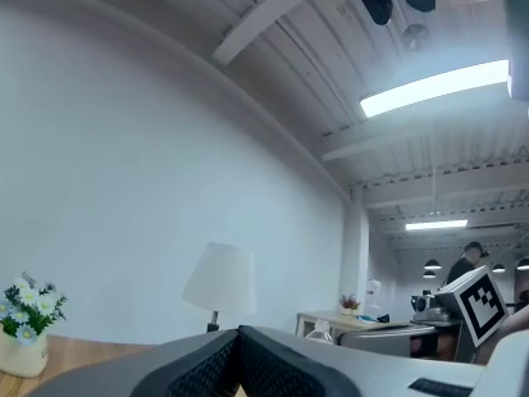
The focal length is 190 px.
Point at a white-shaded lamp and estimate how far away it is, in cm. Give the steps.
Position in the image: (222, 283)
Opposite edges: (184, 287), (253, 285)
Size in the image = √((253 − 184)² + (287 − 285)²) = 69 px
Actual size ≈ 18.0 cm
Distance = focal length × actual size / size in the image = 190 × 18.0 / 69 = 49.6 cm
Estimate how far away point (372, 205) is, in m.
2.875
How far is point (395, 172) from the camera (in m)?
2.409
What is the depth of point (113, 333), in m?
0.866
